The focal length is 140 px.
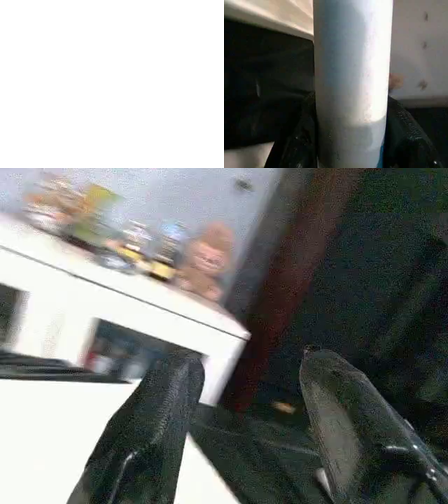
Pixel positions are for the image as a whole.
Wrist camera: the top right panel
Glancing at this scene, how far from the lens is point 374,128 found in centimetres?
7.1

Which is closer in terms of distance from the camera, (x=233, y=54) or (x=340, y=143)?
(x=340, y=143)

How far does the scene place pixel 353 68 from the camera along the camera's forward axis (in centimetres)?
6.3

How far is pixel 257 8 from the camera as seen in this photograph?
19.3 cm

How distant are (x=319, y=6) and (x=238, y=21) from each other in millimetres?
176

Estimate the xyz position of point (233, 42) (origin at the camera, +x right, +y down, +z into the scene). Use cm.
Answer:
(-13.1, -5.4, 17.6)

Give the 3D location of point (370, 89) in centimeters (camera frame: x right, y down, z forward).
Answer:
(1.6, 0.2, 6.6)

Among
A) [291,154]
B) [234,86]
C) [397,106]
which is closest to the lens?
[291,154]

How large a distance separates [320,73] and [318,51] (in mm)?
11

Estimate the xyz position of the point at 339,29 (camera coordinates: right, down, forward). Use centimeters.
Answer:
(0.2, -2.4, 6.0)

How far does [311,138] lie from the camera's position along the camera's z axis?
6.9 centimetres

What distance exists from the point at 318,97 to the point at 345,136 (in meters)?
0.03

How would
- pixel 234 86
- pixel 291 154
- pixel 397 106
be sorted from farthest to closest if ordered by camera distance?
1. pixel 234 86
2. pixel 397 106
3. pixel 291 154

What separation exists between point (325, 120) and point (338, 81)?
0.89 inches

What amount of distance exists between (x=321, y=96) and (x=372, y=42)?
3.6 centimetres

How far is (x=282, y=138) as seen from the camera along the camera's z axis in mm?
62

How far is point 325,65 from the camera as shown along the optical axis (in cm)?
6.8

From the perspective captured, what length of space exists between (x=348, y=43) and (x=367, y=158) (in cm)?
6.0

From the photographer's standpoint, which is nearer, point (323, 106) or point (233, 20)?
point (323, 106)

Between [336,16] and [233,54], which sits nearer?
[336,16]

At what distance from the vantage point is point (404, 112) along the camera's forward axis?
3.01 inches

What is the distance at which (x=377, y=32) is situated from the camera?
0.06m

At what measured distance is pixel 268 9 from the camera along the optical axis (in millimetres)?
219
